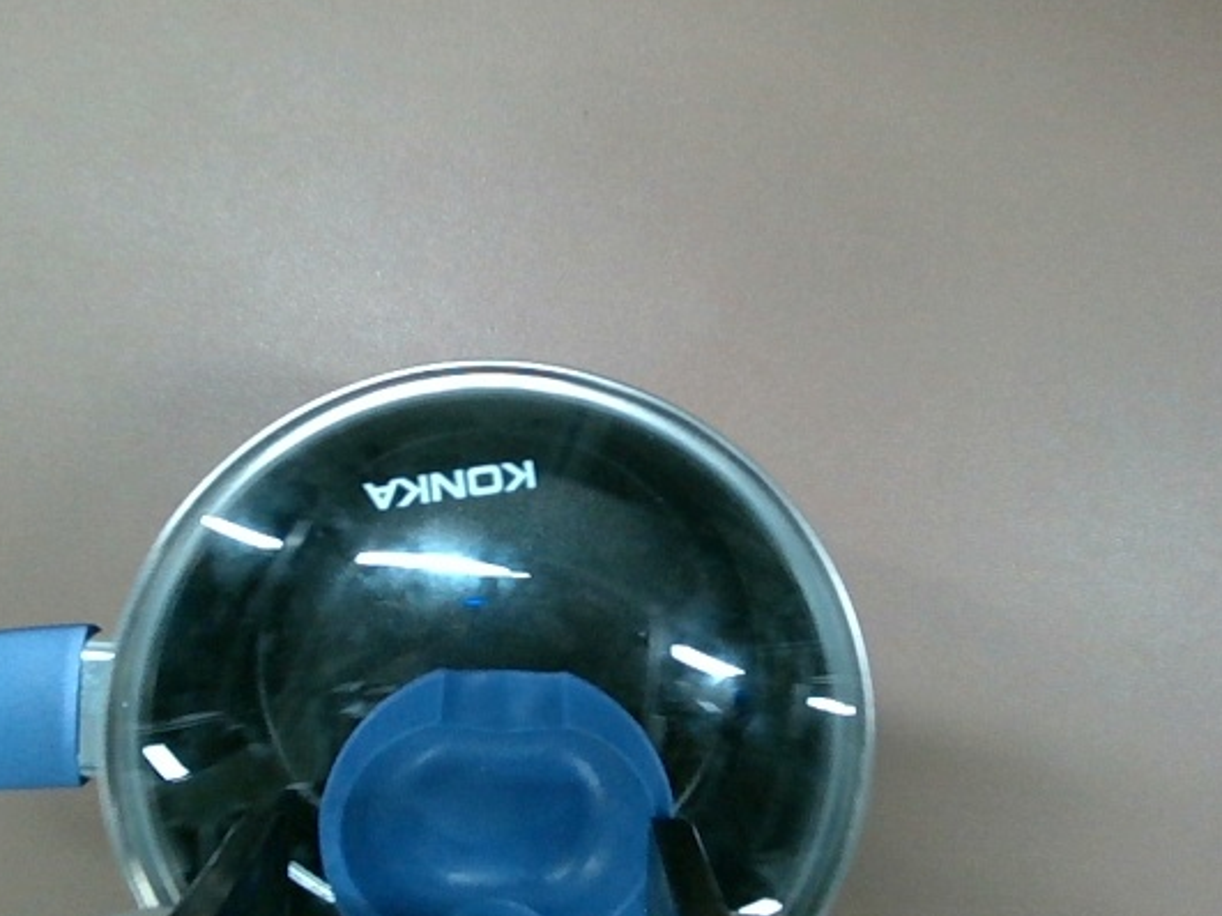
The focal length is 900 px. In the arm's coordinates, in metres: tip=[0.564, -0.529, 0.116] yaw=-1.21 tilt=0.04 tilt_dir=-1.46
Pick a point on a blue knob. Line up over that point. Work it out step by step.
Blue knob: pixel (495, 822)
Spot straight below the gripper: (466, 855)
Offset right in the picture ≈ 0.006 m
Offset up in the picture ≈ 0.014 m
Picture right, in the arm's axes = (cos(yaw), sin(yaw)) = (cos(-1.21), sin(-1.21)) = (0.353, -0.936)
Picture up, in the arm's axes = (-sin(yaw), cos(yaw)) = (0.936, 0.353)
Move = offset right × picture right + offset up × picture up = 0.006 × (0.353, -0.936) + 0.014 × (0.936, 0.353) = (0.015, -0.001) m
Goal = tip + move = (0.564, -0.529) + (0.015, -0.001) = (0.579, -0.530) m
Length of the move = √(0.015² + (-0.001)²) = 0.015 m
Already lined up (within 0.02 m)? 0.015 < 0.02, so yes
